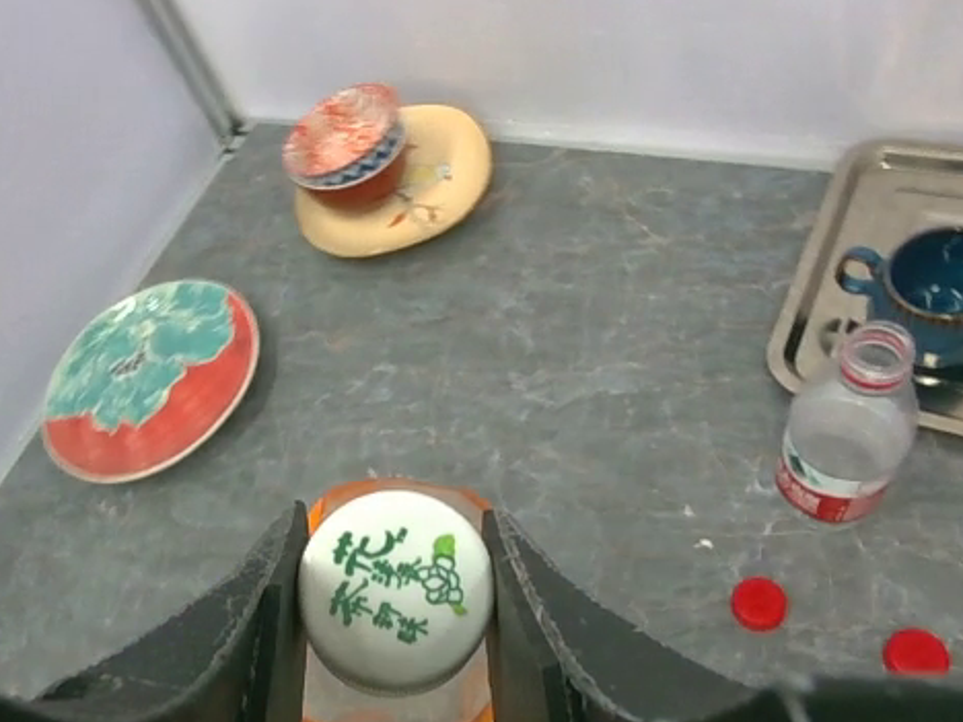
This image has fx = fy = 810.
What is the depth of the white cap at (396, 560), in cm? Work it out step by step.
Physical size ~ 3.0 cm
Edges: (396, 490), (396, 692)
Apparent size = 692 - 490 = 202 px
Distance = focal length * physical size / apparent size = 810 * 3.0 / 202 = 12.0 cm
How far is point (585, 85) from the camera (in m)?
0.733
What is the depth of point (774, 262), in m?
0.630
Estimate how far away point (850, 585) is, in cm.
49.1
